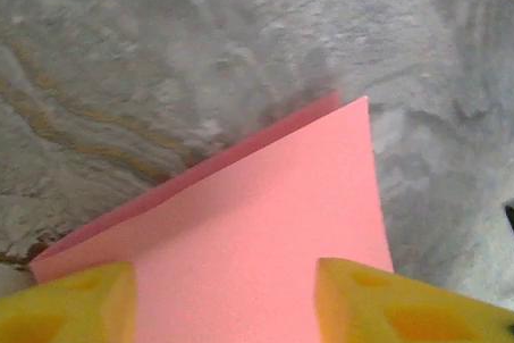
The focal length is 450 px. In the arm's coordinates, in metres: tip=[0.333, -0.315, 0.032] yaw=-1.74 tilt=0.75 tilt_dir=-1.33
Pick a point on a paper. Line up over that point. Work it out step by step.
Paper: pixel (245, 218)
Spot straight below the gripper: (176, 254)
Error right in the picture: about 0.022 m
Error up in the picture: about 0.003 m
Picture right, in the arm's axes = (cos(yaw), sin(yaw)) = (cos(-1.74), sin(-1.74)) = (-0.168, -0.986)
Picture up, in the arm's axes = (-sin(yaw), cos(yaw)) = (0.986, -0.168)
Move = error right * picture right + error up * picture up = 0.022 * (-0.168, -0.986) + 0.003 * (0.986, -0.168) = (-0.001, -0.022) m
New position = tip + move = (0.333, -0.315) + (-0.001, -0.022) = (0.332, -0.337) m
Distance to move = sqrt((-0.001)^2 + (-0.022)^2) = 0.022 m
Lined up to begin with (within 0.02 m)? 0.022 >= 0.02, so no
